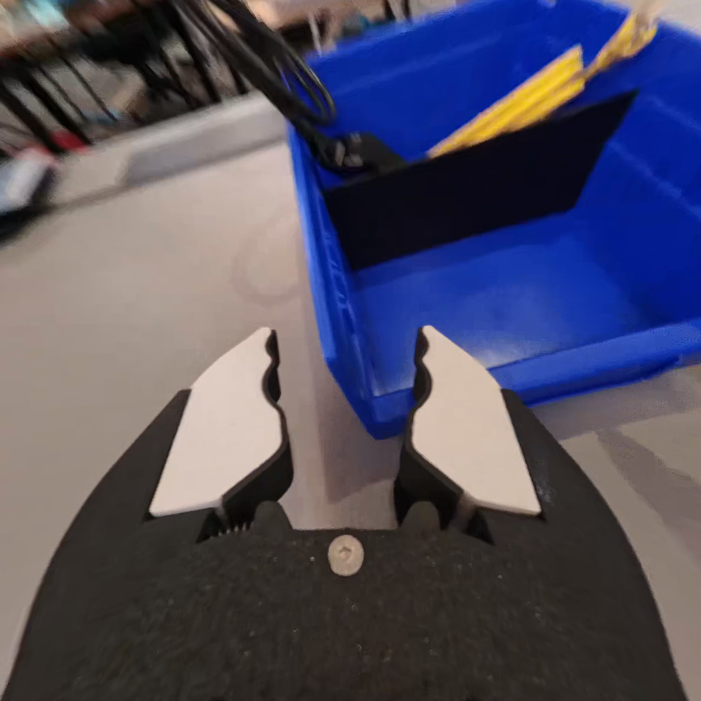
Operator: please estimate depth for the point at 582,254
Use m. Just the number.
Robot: 0.22
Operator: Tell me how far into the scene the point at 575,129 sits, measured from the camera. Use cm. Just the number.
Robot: 18
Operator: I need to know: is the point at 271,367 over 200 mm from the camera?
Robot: no
